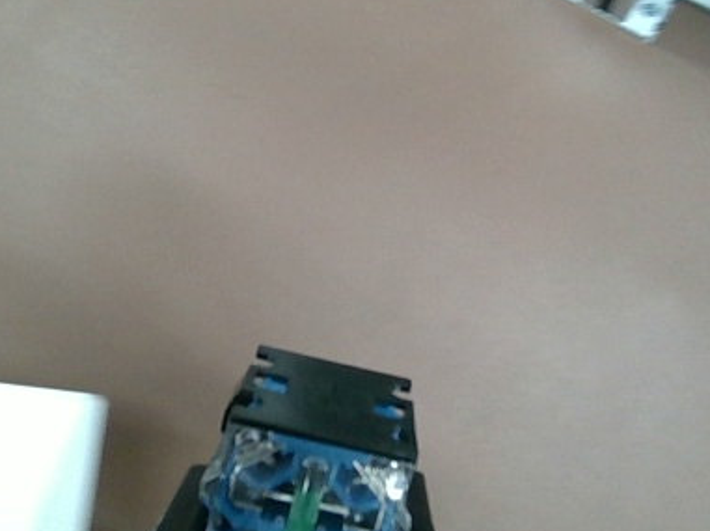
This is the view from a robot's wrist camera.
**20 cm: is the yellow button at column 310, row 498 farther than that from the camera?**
nope

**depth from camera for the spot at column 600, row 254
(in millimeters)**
519 mm

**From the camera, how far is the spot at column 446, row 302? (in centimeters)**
52.7 cm

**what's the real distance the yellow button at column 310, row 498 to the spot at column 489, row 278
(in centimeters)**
40.8 cm

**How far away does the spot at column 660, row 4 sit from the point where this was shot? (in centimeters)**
53.6 cm

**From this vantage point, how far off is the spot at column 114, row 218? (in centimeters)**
57.0 cm

